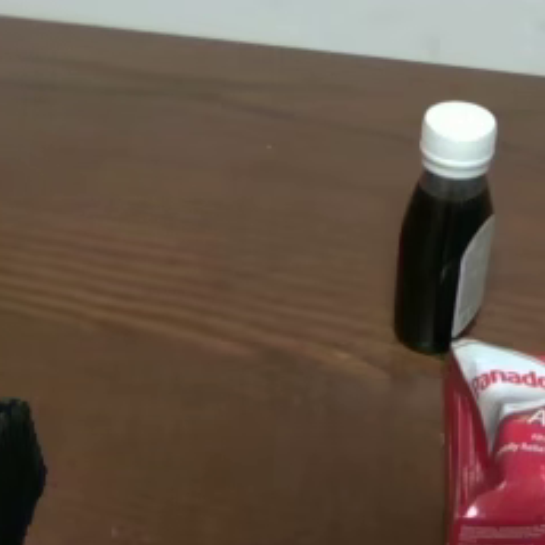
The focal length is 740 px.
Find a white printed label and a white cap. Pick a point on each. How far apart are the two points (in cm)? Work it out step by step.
White printed label: pixel (475, 256), depth ≈ 32.1 cm
White cap: pixel (461, 126), depth ≈ 29.5 cm
Gap across the image ≈ 5.5 cm
Depth gap = 32.1 - 29.5 = 2.6 cm
Distance = √(gap across the image² + depth gap²) = √(5.5² + 2.6²) = 6.1 cm
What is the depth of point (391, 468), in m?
0.289
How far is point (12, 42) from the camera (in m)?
0.630
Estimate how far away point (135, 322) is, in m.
0.352
